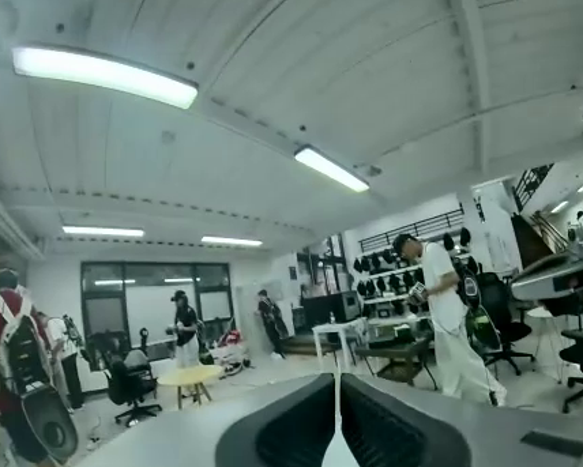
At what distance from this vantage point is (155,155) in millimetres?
2191

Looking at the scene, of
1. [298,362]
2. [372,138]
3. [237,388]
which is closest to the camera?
[372,138]

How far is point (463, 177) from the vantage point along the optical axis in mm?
2791

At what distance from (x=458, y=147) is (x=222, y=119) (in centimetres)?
290.9

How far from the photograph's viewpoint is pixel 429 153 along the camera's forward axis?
2461mm

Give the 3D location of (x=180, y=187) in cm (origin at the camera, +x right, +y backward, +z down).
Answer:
(-154.8, -284.8, -67.0)

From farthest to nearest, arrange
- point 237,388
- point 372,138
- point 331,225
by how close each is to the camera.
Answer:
point 331,225
point 237,388
point 372,138

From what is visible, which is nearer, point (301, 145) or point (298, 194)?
point (301, 145)

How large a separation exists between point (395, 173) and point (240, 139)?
7.529 feet

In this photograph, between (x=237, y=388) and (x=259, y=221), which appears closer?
(x=237, y=388)

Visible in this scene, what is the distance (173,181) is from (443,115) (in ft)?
10.98

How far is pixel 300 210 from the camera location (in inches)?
161.14

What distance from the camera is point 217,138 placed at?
2.13 m

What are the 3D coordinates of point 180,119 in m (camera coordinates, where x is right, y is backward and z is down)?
(-1.046, -1.811, -1.073)

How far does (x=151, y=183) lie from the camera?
8.598ft

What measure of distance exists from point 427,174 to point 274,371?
4454 millimetres

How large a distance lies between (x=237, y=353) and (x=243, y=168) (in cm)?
402.6

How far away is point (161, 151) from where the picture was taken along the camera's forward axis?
2.16 metres

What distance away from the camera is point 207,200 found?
10.856 ft

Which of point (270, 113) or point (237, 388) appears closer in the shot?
point (270, 113)

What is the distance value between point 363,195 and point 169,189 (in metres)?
3.05

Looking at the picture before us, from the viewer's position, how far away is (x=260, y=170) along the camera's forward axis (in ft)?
9.13

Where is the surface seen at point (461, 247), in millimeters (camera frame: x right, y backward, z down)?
(2377, -2318, 107)
